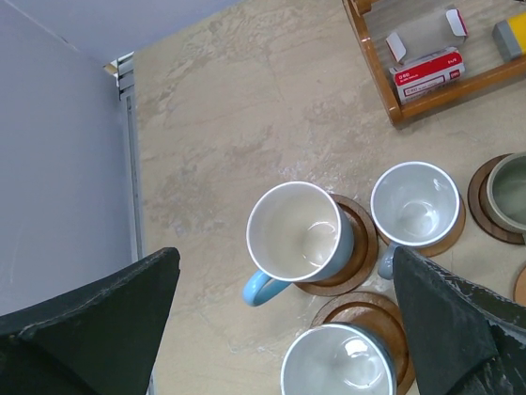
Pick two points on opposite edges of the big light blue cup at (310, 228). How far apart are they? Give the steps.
Real size ≈ 8.5 cm
Opposite edges: (250, 252), (344, 215)
Size in the image = √((344 − 250)² + (252 − 215)²) = 101 px
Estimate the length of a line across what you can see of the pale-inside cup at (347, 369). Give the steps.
Real size ≈ 8.2 cm
Opposite edges: (282, 369), (393, 369)
Size in the image = 393 − 282 = 111 px
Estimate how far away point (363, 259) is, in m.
0.377
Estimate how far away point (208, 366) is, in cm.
41.1
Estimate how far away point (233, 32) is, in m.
0.532
